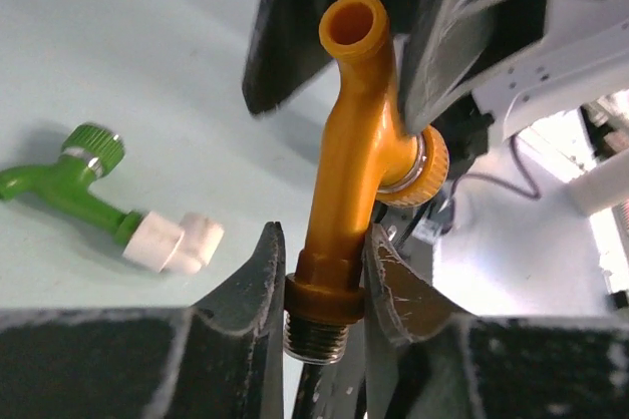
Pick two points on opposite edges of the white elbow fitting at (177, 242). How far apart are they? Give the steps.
Physical size ≈ 6.0 cm
Edge pixels: (131, 238), (217, 246)
Apparent size = √((217 - 131)² + (246 - 238)²) = 86 px
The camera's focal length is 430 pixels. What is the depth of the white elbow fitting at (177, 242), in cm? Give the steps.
Depth = focal length × physical size / apparent size = 430 × 6.0 / 86 = 30.0 cm
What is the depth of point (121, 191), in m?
0.34
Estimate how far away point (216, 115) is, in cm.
43.6
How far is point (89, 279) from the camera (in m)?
0.30
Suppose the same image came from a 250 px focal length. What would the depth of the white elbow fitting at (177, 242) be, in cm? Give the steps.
Depth = focal length × physical size / apparent size = 250 × 6.0 / 86 = 17.4 cm
